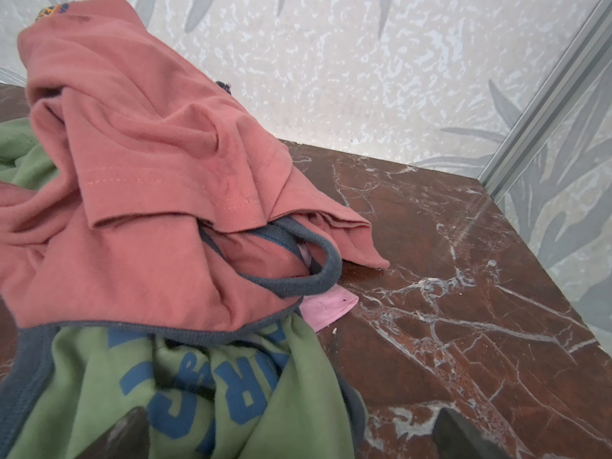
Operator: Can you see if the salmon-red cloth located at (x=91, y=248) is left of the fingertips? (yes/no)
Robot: yes
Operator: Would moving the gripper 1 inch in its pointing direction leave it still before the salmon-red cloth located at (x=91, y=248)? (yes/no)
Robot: yes
